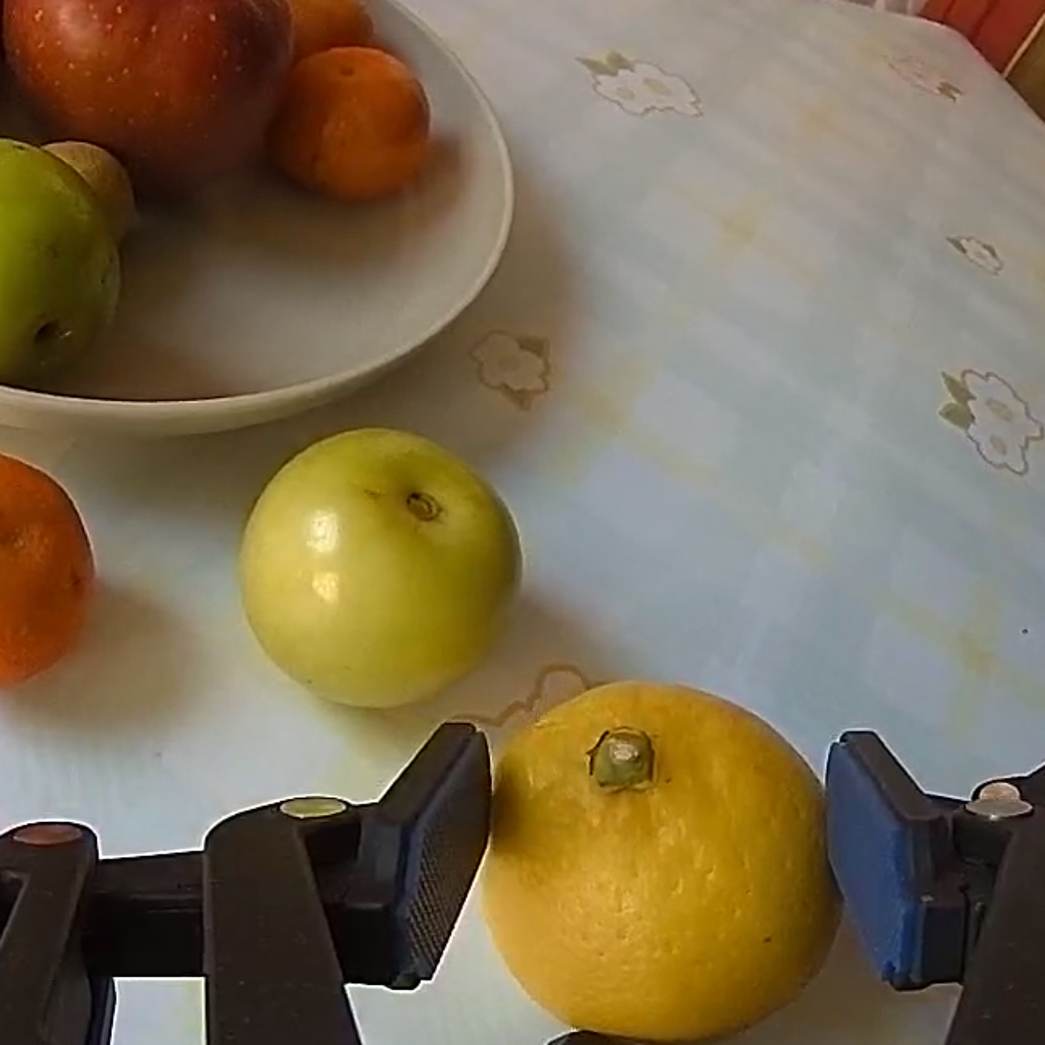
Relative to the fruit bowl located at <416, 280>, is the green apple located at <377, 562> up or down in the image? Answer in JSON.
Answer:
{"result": "down"}
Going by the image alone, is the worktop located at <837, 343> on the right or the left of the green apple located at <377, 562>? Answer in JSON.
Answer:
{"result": "right"}
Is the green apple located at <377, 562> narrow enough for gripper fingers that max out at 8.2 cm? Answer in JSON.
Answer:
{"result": true}
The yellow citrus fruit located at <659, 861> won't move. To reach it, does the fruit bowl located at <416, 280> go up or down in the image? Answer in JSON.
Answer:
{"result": "down"}
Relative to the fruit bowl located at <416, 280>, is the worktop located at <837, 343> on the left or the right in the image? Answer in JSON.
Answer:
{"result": "right"}
